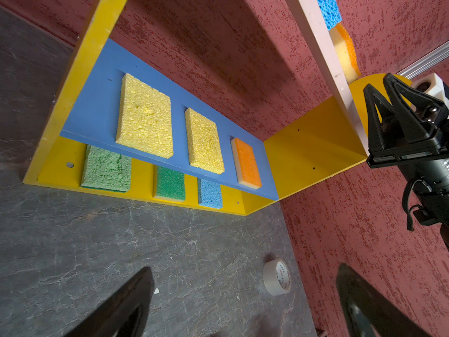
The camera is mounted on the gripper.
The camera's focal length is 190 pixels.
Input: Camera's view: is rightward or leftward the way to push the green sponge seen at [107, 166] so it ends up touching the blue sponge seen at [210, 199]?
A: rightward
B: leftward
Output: A: rightward
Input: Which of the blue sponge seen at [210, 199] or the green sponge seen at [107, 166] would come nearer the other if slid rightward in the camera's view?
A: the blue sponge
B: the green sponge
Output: B: the green sponge
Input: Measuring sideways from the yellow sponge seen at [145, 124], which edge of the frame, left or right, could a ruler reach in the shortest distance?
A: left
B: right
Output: A: left
